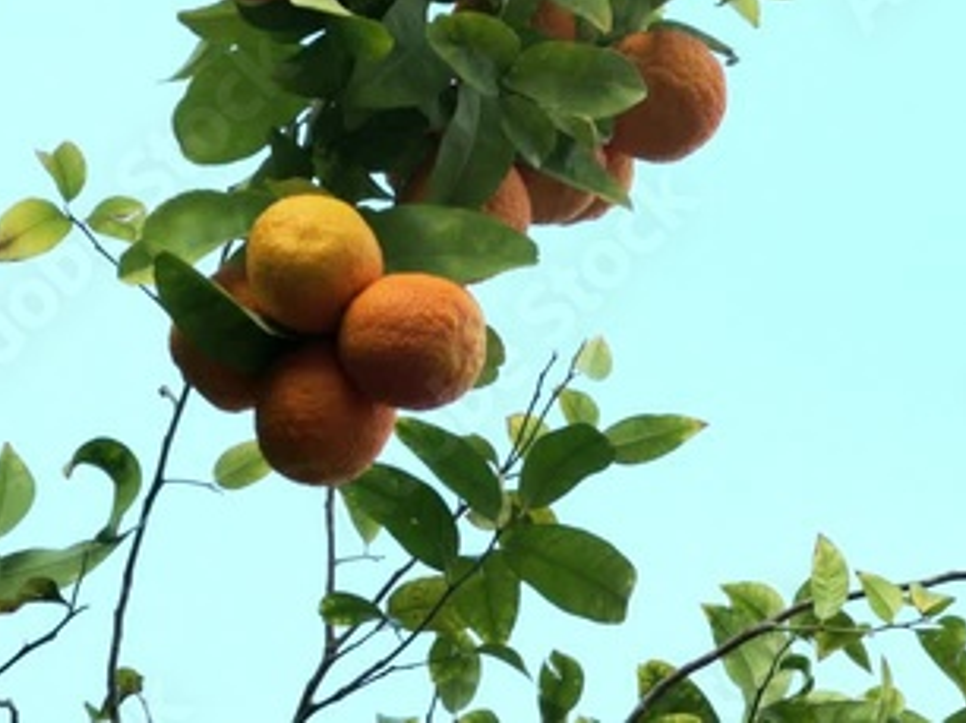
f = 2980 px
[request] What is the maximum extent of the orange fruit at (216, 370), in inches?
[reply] At its longest, the orange fruit at (216, 370) measures roughly 2.5 in.
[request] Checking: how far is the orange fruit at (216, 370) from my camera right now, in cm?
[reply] The distance from the camera to the orange fruit at (216, 370) is 136.8 cm.
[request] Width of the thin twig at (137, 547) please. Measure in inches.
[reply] The thin twig at (137, 547) measures 0.2 in across.
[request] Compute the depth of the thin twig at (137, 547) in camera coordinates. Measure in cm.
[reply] The camera sees the thin twig at (137, 547) at a depth of 159.6 cm.
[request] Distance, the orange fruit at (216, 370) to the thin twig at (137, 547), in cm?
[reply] distance from the orange fruit at (216, 370) to the thin twig at (137, 547) is roughly 25.9 cm
